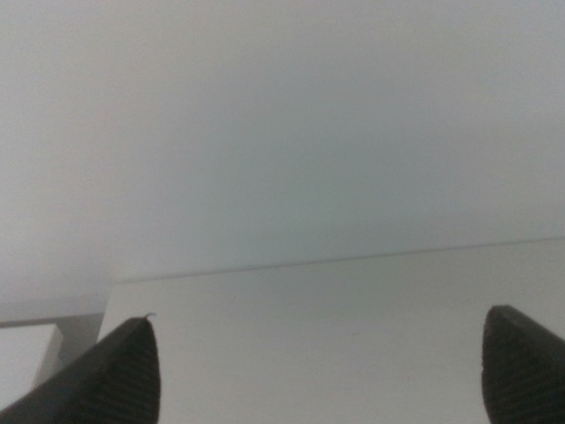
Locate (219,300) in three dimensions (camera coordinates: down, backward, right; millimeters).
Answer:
(106, -639, -75)

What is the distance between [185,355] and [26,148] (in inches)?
10.77

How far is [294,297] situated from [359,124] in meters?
0.216

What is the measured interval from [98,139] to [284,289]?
0.267 meters

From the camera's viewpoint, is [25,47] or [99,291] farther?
[99,291]

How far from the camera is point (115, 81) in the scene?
0.531 meters

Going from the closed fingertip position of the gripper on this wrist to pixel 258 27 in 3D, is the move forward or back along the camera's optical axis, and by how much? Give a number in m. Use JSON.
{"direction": "forward", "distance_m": 0.386}

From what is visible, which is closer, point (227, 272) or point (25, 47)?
point (25, 47)

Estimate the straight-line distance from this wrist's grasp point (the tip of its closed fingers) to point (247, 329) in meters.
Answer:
0.495

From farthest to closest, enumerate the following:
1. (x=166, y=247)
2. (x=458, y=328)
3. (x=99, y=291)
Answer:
1. (x=99, y=291)
2. (x=166, y=247)
3. (x=458, y=328)

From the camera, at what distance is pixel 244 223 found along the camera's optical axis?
0.633 metres

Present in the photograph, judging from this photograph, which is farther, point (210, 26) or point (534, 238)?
point (534, 238)

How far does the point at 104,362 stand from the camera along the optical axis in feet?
0.313

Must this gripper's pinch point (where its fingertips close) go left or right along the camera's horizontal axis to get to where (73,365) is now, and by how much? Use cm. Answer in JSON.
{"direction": "left", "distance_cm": 4.6}

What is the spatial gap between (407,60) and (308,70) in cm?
9.9

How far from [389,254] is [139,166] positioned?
31.6 centimetres

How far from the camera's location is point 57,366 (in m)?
0.602

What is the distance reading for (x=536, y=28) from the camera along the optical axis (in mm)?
512

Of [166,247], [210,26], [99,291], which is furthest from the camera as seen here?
[99,291]

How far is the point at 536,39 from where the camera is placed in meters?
0.518

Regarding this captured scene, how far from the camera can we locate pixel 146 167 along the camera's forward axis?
58.7 cm

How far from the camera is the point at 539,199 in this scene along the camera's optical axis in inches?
24.50

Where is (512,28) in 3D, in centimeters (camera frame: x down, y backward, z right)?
(-17.8, -51.2, 22.4)

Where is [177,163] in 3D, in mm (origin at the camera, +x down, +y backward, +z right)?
(-53, -585, -114)

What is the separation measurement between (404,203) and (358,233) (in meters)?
0.068

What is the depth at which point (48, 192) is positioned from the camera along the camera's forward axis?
60.2cm

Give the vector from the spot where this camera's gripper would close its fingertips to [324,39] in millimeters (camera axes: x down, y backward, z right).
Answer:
(-197, -394, 31)
